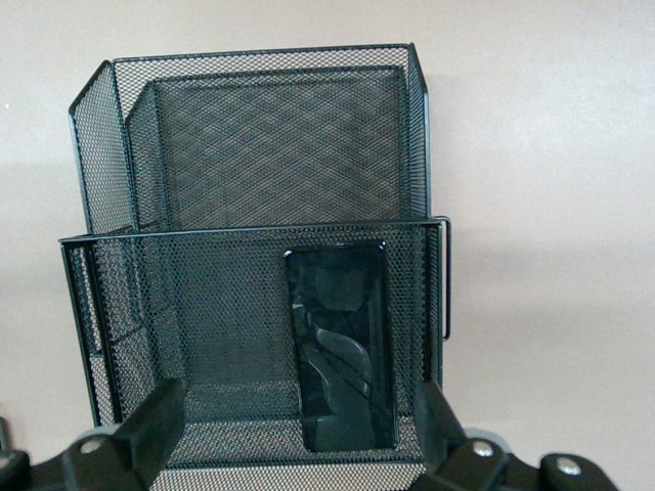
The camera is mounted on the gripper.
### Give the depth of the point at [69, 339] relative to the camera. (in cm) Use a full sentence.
The point at [69, 339] is at a depth of 42.9 cm.

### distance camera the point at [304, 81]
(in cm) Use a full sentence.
In this image, the depth of the point at [304, 81] is roughly 37.9 cm.

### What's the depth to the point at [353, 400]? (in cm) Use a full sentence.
From the lens, the point at [353, 400] is about 28.6 cm away.

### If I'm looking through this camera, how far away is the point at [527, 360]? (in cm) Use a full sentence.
The distance between the lens and the point at [527, 360] is 42.3 cm.

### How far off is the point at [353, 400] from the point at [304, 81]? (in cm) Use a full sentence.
In the real scene, the point at [304, 81] and the point at [353, 400] are separated by 28.9 cm, point to point.

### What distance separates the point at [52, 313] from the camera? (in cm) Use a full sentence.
From the lens, the point at [52, 313] is about 42.5 cm away.

